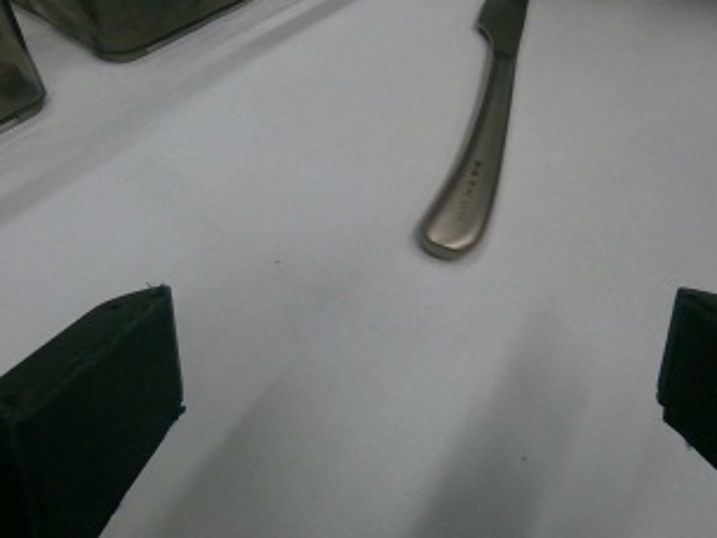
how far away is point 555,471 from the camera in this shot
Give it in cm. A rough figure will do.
12 centimetres
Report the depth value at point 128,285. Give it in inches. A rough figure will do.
5 inches
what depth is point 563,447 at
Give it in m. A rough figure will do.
0.12 metres
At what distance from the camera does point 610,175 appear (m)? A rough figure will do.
0.18 metres
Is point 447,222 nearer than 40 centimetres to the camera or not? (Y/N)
Y
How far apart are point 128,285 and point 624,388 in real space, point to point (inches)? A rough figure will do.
5 inches
